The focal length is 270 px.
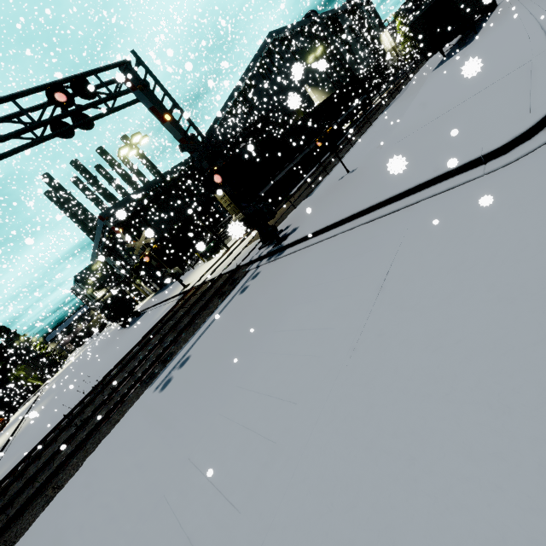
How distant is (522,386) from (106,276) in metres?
88.7

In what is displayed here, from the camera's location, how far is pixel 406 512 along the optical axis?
2205mm

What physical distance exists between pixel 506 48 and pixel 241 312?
1450cm

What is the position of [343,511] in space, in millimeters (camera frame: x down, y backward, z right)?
(2199, -2518, 649)

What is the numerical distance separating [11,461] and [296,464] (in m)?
22.1

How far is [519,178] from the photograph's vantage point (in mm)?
4480

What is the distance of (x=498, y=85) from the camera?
793 centimetres

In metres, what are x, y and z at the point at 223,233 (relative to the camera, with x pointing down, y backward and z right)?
(-4.60, -31.62, -5.78)

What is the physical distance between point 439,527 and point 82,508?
737cm

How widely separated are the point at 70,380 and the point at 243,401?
1336 inches

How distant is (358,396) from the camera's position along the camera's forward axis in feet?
11.0

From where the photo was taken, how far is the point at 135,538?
407 cm

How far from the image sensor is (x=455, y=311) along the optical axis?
131 inches

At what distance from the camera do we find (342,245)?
7.36 meters

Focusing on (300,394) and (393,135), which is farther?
(393,135)

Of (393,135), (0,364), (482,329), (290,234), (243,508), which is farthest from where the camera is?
(0,364)

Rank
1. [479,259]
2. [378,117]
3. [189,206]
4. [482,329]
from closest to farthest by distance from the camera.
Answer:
[482,329]
[479,259]
[189,206]
[378,117]

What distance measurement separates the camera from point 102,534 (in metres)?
4.71

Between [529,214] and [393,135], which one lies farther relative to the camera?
[393,135]

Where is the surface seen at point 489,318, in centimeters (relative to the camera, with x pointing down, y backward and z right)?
(50, -298, 236)

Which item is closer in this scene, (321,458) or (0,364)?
(321,458)

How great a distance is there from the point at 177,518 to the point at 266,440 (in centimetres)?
165

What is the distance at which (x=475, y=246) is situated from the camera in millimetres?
3961
